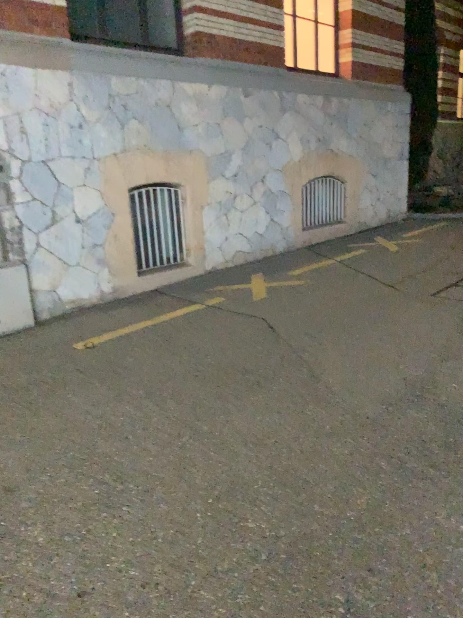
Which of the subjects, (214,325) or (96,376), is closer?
(96,376)

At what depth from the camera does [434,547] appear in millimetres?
2020

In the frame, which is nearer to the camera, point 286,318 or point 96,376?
point 96,376

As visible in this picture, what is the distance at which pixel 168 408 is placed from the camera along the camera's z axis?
3.27 meters

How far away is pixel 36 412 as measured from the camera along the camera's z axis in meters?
3.33

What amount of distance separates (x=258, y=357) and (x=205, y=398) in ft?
2.47

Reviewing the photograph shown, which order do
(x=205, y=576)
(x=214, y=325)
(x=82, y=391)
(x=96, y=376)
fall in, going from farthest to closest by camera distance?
(x=214, y=325) > (x=96, y=376) > (x=82, y=391) > (x=205, y=576)

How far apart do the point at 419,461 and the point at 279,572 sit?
3.30ft

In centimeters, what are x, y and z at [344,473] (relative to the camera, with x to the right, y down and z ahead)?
(56, 84, 252)

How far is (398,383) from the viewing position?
3412 millimetres

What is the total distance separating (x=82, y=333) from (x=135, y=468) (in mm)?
2537

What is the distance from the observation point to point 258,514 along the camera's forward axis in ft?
7.43

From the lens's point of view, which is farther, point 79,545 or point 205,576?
point 79,545

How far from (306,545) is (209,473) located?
0.67 m

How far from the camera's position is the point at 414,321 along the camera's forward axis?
448 cm

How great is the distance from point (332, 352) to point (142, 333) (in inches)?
70.0

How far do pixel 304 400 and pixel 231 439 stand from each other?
63 cm

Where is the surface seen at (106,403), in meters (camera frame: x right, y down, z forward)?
(-0.83, 0.67, 3.40)

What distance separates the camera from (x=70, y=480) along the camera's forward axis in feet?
8.53

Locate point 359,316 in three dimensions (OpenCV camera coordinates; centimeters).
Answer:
(118, 13, 469)

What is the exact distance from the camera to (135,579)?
197 centimetres

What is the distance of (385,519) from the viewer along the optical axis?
7.19 ft

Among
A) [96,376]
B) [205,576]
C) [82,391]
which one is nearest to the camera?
[205,576]
